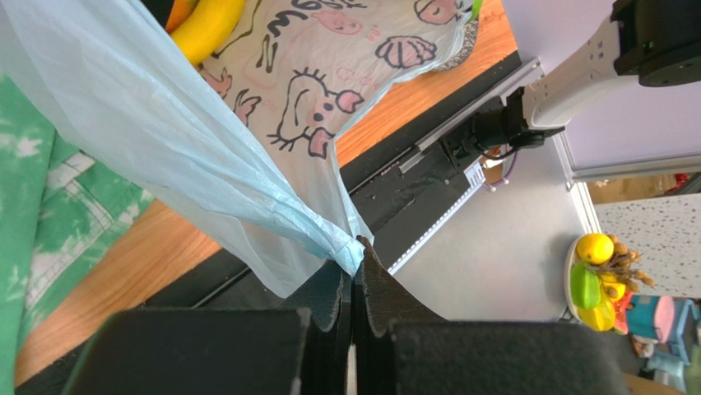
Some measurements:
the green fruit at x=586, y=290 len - 9.3 centimeters
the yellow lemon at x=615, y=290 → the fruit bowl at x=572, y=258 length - 10.9 centimeters
